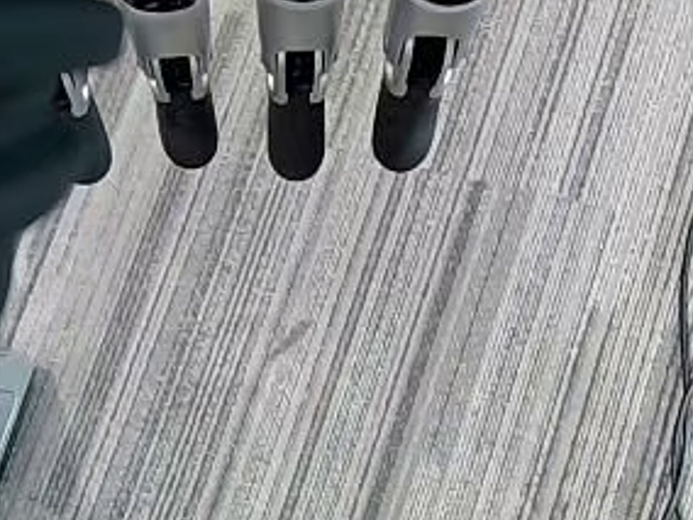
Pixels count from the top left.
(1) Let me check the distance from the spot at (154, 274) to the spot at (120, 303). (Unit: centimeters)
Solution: 4.2
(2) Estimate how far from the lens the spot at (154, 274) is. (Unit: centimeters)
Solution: 69.5
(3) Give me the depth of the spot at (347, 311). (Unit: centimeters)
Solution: 65.1
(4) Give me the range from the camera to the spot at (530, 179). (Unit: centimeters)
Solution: 66.0
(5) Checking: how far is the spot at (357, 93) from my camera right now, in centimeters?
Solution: 70.9
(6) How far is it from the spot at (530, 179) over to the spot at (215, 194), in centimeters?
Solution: 27.4
